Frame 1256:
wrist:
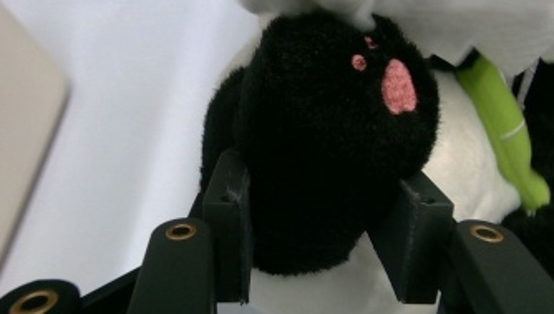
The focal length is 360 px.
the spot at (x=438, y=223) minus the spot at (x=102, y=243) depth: -17 cm
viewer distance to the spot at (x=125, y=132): 28 cm
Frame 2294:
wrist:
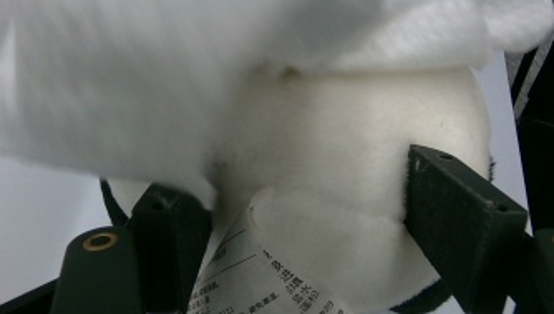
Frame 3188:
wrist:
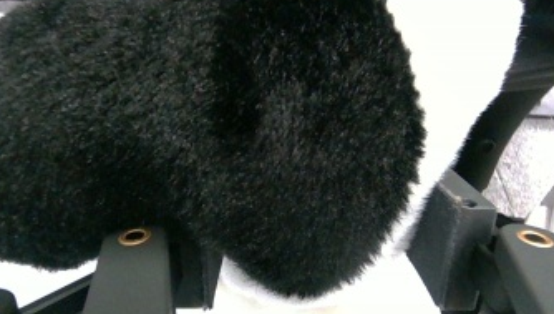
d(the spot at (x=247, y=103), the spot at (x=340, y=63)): 2 cm
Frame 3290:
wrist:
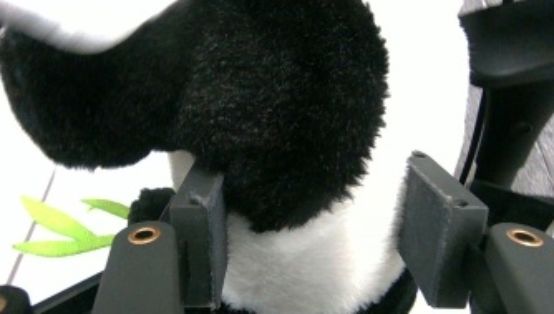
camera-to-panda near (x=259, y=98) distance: 8 cm
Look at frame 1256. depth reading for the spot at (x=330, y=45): 8 cm
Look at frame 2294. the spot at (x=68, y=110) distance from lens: 8 cm
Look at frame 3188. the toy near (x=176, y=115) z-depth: 7 cm
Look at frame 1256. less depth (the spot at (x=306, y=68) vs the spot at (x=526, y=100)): the spot at (x=306, y=68)
